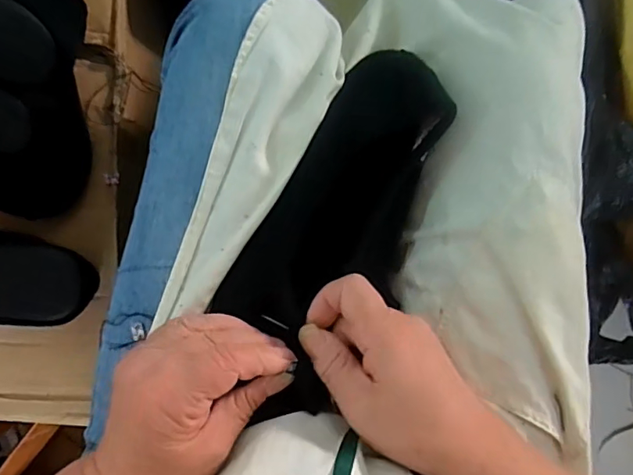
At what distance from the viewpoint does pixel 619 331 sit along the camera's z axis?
0.58 meters

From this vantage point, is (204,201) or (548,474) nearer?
(548,474)

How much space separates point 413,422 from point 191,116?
22.7 cm

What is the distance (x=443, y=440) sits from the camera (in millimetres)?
275

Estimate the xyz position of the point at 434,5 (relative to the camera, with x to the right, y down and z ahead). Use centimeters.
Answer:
(8.4, -16.4, 37.1)

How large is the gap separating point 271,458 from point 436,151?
0.22 metres

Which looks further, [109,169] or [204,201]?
[109,169]

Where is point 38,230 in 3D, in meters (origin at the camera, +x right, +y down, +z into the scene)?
(-0.256, -0.007, 0.484)

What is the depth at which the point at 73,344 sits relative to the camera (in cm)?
52.4

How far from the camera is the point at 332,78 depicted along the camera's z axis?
34.2 centimetres

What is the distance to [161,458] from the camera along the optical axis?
0.27 m

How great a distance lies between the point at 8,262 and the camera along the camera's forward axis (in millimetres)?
448

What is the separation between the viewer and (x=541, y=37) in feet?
1.10

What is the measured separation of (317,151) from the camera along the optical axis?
33.0 cm

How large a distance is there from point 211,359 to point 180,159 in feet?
0.45

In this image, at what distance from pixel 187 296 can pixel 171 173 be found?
0.08 m

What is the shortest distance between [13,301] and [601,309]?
0.57 metres

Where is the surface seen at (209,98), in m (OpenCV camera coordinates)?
(-0.068, -0.088, 0.333)

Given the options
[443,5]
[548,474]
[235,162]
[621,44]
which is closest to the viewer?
[548,474]

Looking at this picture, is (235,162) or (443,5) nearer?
(235,162)

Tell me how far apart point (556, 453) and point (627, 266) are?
0.835 ft

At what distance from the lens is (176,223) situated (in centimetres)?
34.0

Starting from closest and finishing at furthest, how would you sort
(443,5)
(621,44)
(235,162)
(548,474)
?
(548,474)
(235,162)
(443,5)
(621,44)
